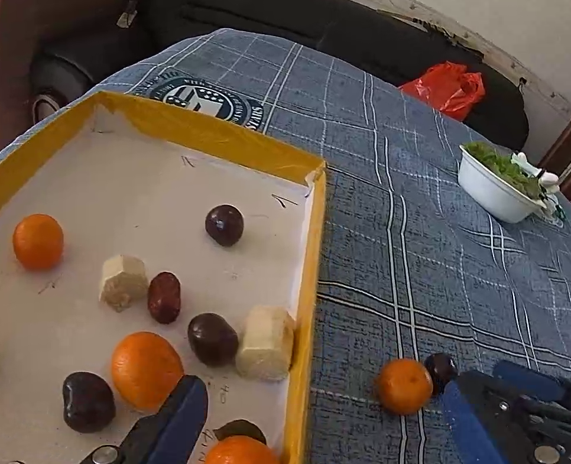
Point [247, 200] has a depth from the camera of 0.306 m.
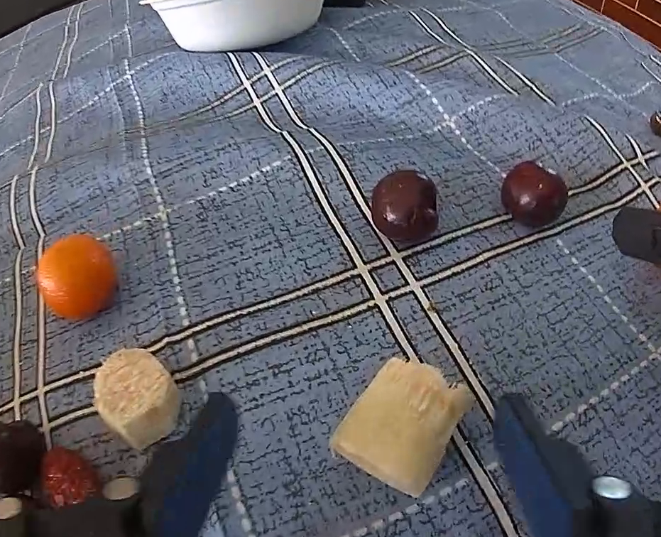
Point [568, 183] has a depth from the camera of 0.195 m.
